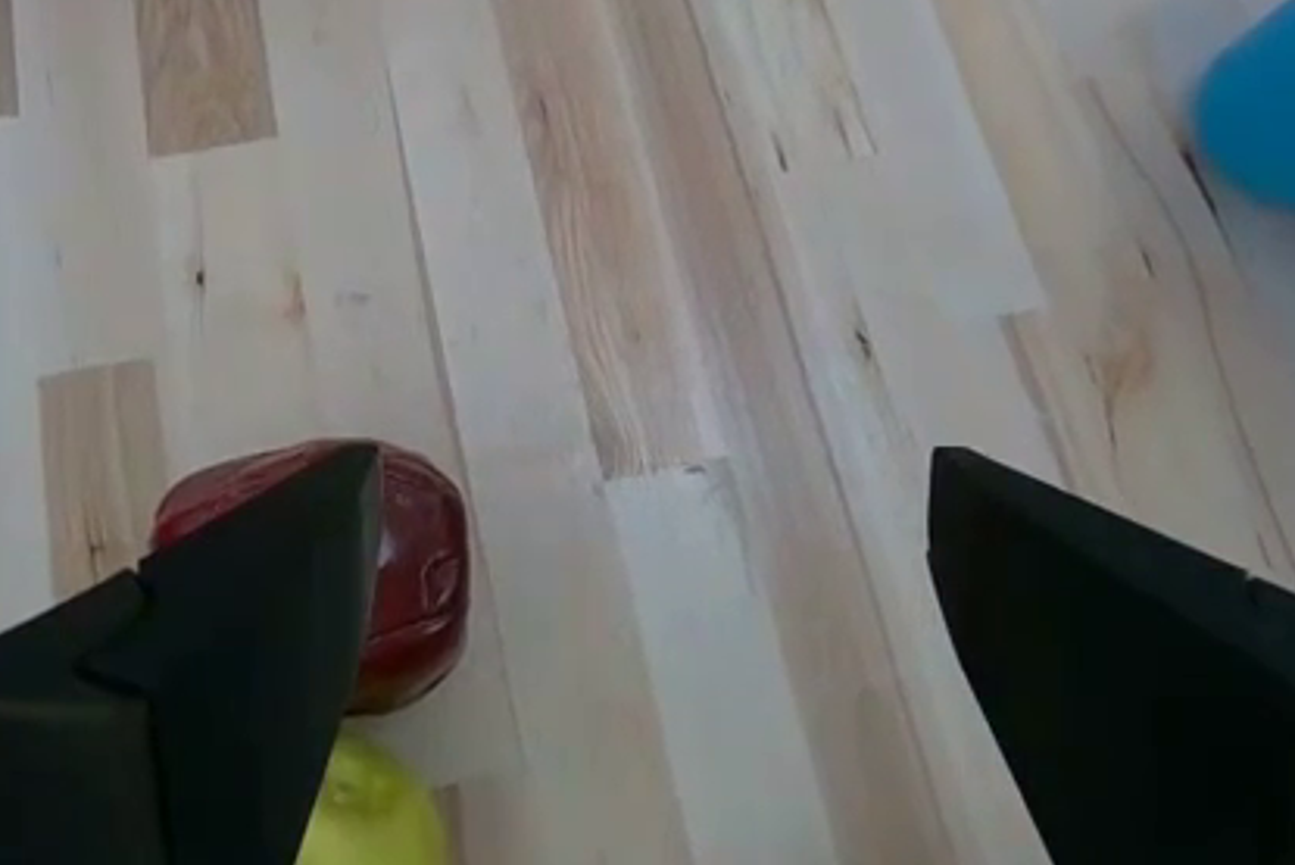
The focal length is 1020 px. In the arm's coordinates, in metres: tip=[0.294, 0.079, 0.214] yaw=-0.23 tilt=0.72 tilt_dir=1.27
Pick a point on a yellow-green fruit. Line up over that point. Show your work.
Yellow-green fruit: pixel (376, 822)
Where the gripper would land: (549, 622)
Error right in the picture ≈ -0.045 m
Error up in the picture ≈ -0.052 m
Picture right, in the arm's axes = (cos(yaw), sin(yaw)) = (cos(-0.23), sin(-0.23)) = (0.974, -0.228)
Picture up, in the arm's axes = (-sin(yaw), cos(yaw)) = (0.228, 0.974)
Move = error right · picture right + error up · picture up = -0.045 · (0.974, -0.228) + (-0.052) · (0.228, 0.974) = (-0.056, -0.040) m
Target = tip + move = (0.294, 0.079) + (-0.056, -0.040) = (0.238, 0.039) m
Distance to move = √((-0.056)² + (-0.040)²) = 0.069 m
Already lined up (within 0.02 m)? 0.069 ≥ 0.02, so no
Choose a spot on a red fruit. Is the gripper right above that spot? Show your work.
Red fruit: pixel (416, 632)
Where the gripper would land: (549, 622)
Error right in the picture ≈ -0.037 m
Error up in the picture ≈ -0.007 m
Picture right, in the arm's axes = (cos(yaw), sin(yaw)) = (cos(-0.23), sin(-0.23)) = (0.974, -0.228)
Picture up, in the arm's axes = (-sin(yaw), cos(yaw)) = (0.228, 0.974)
Move = error right · picture right + error up · picture up = -0.037 · (0.974, -0.228) + (-0.007) · (0.228, 0.974) = (-0.038, 0.002) m
Target = tip + move = (0.294, 0.079) + (-0.038, 0.002) = (0.256, 0.081) m
Distance to move = √((-0.038)² + 0.002²) = 0.038 m
Lined up (within 0.02 m)? 0.038 ≥ 0.02, so no
